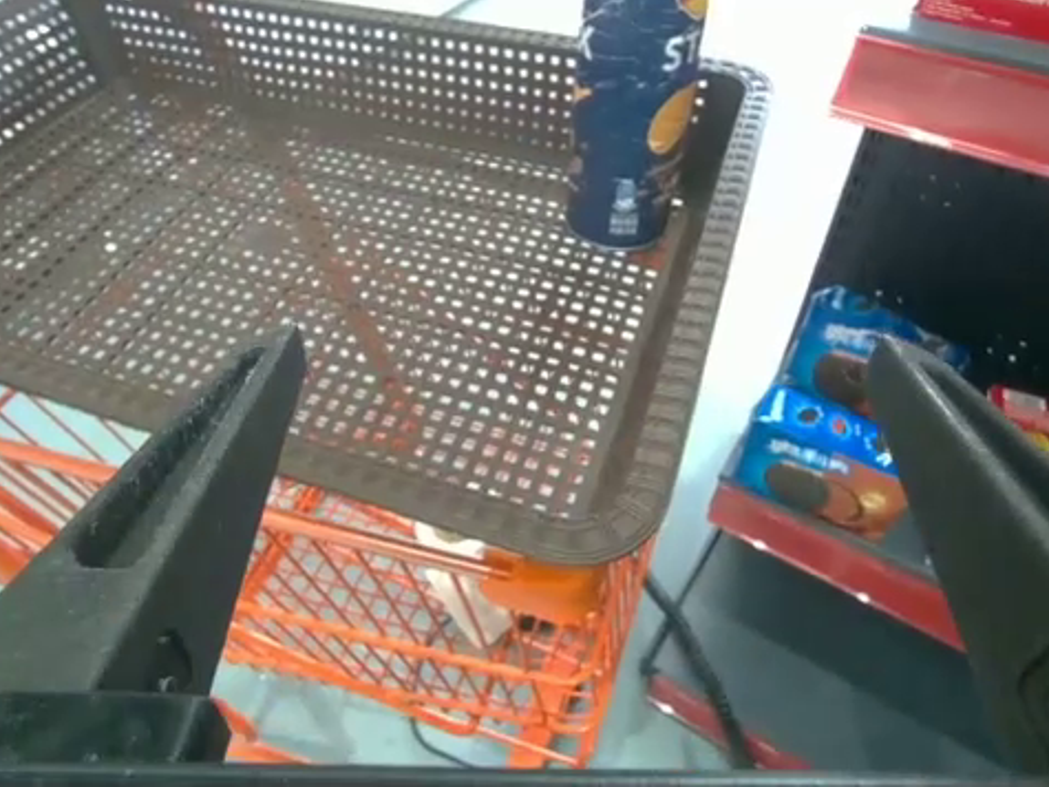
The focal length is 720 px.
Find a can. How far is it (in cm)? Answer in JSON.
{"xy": [643, 25], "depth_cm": 34.3}
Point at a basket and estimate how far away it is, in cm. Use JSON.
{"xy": [235, 164], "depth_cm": 51.1}
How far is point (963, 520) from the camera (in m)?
0.10
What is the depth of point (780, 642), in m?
1.01
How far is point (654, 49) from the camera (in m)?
0.35
